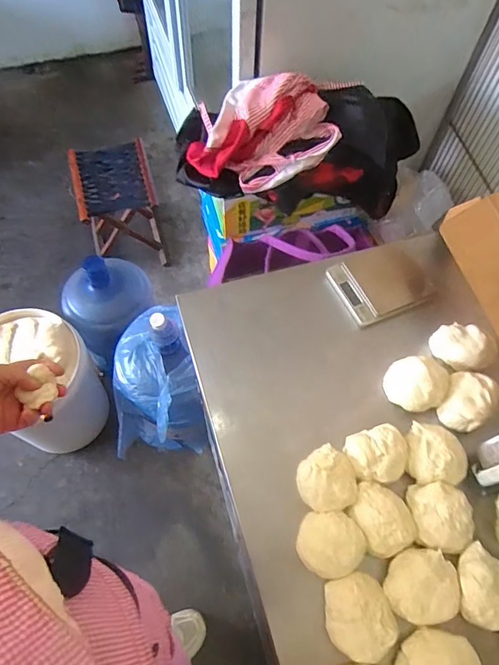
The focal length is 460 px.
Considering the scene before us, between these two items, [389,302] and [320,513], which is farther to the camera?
[389,302]

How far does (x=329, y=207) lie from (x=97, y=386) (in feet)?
2.475

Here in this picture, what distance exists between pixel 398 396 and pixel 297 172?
49.2 centimetres

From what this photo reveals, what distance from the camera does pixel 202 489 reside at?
1268 mm

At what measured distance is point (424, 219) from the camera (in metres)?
1.027

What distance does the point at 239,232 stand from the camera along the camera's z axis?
991mm

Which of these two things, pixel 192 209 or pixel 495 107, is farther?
pixel 192 209

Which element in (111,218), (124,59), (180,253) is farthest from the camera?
(124,59)

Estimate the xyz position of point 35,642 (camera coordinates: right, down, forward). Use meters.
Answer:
(-0.113, 0.164, 0.225)

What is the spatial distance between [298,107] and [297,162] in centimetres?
10.1

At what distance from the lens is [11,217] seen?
172.0 centimetres

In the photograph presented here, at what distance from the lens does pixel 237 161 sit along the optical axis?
2.903 feet

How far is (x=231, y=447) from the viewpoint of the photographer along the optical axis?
56.1 cm

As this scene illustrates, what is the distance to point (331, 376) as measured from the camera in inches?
23.65

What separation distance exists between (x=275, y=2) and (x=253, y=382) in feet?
2.431

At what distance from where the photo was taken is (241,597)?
1122 mm

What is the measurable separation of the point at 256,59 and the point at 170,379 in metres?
0.678

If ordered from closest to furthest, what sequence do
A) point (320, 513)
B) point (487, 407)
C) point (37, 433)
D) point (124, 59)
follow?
point (320, 513) < point (487, 407) < point (37, 433) < point (124, 59)

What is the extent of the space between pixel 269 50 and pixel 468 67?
1.644 feet

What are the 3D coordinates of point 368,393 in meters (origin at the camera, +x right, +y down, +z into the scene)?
(0.153, 0.080, 0.592)

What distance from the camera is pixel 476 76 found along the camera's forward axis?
1117mm

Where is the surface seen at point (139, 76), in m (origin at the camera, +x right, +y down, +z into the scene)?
(-0.494, -1.137, 2.117)

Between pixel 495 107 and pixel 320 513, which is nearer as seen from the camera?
pixel 320 513
